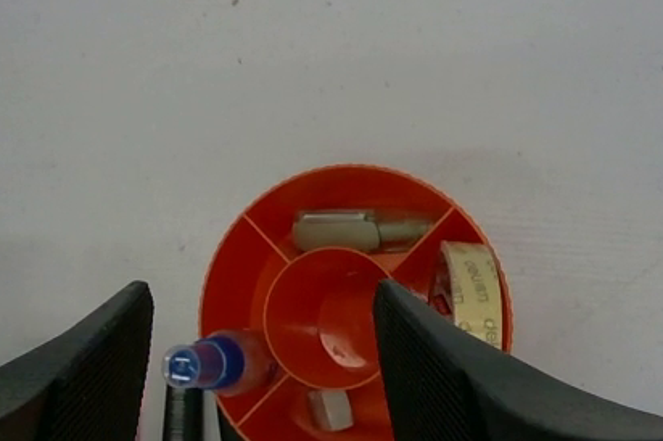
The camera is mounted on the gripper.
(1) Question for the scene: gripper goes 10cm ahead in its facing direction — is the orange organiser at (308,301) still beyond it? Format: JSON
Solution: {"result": false}
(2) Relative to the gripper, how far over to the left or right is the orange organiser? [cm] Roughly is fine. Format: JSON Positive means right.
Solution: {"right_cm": 2}
